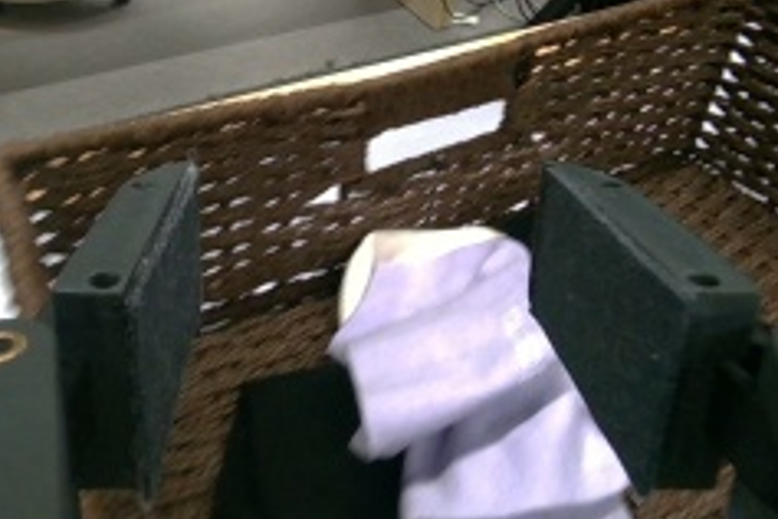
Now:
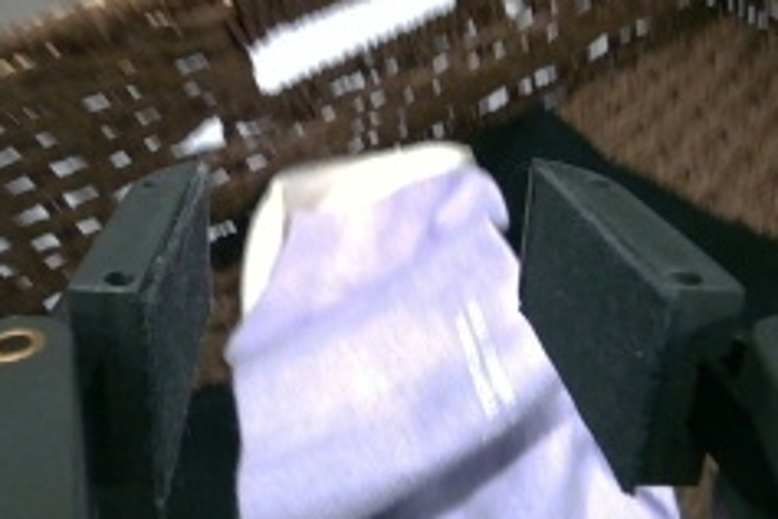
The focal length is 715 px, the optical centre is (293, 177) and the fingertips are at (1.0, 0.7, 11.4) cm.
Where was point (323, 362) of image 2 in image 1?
[411, 340]
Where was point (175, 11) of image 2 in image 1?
[331, 108]
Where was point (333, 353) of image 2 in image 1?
[417, 335]
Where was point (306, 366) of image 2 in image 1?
[399, 342]
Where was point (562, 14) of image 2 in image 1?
[570, 147]
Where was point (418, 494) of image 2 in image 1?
[477, 415]
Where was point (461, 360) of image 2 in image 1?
[504, 339]
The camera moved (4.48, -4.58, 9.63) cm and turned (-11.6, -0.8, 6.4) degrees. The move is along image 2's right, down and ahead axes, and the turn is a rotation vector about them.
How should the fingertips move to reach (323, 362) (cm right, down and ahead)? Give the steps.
Same point in image 1: (411, 340)
Lens distortion: small
With the camera's turn undone = (411, 340) rotated by (11.6, 0.8, -6.4) degrees = (428, 179)
Disparity in y = 179 - 362 = -183 px
Pixels from centre = 179 - 177 = 2 px
Depth = (focal length * move down - pixels from centre * move ahead) / disparity = (715 * (-4.58) - 2 * 9.63) / (-183) = (-3274.7 - 19.26) / (-183) = -3293.96 / (-183) = 18.0 cm
Right of the camera = (x - centre x) * depth / focal length = (323 - 293) * 18.0 / 715 = 0.8 cm
Down from the camera = (y - centre y) * depth / focal length = (362 - 177) * 18.0 / 715 = 4.7 cm
From the fingertips = (right, down, depth) - fingertips = (0.8, 4.7, 18.0) - (1.0, 0.7, 11.4) = (-0.2, 4.0, 6.6) cm
Would closing now pinch that exact spot? no
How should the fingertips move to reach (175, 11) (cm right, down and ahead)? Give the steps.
Same point in image 1: (331, 108)
Lens distortion: small
With the camera's turn undone = (331, 108) rotated by (11.6, 0.8, -6.4) degrees = (326, -48)
Disparity in x = 326 - 175 = 151 px
Pixels from centre = 326 - 293 = 33 px
Depth = (focal length * move right - pixels from centre * move ahead) / disparity = (715 * 4.48 - 33 * 9.63) / 151 = (3203.2 - 317.79) / 151 = 2885.41 / 151 = 19.1 cm
Right of the camera = (x - centre x) * depth / focal length = (175 - 293) * 19.1 / 715 = -3.2 cm
Down from the camera = (y - centre y) * depth / focal length = (11 - 177) * 19.1 / 715 = -4.4 cm
From the fingertips = (right, down, depth) - fingertips = (-3.2, -4.4, 19.1) - (1.0, 0.7, 11.4) = (-4.2, -5.1, 7.7) cm
Would closing now pinch that exact spot? no
